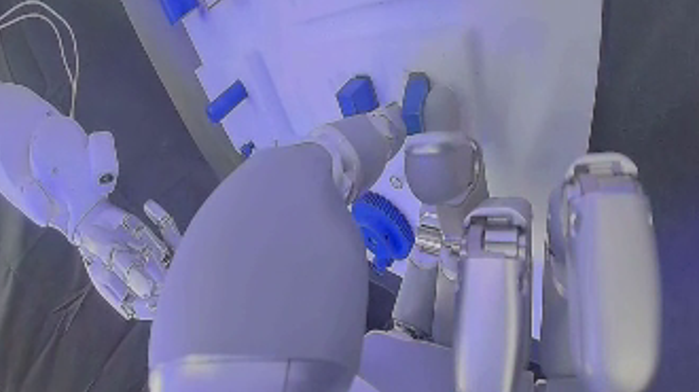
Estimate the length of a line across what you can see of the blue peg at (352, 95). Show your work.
Real size ≈ 2.1 cm
Edge pixels: (337, 99), (376, 91)
Size in the image = √((376 − 337)² + (99 − 91)²) = 40 px
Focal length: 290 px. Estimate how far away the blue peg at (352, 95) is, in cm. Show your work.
Depth = focal length × real size ÷ size in the image = 290 × 2.1 ÷ 40 = 15.2 cm
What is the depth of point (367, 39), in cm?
14.4
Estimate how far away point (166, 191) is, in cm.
90.0
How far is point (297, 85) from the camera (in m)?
0.206
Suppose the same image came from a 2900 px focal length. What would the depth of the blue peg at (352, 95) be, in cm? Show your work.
Depth = focal length × real size ÷ size in the image = 2900 × 2.1 ÷ 40 = 152.2 cm
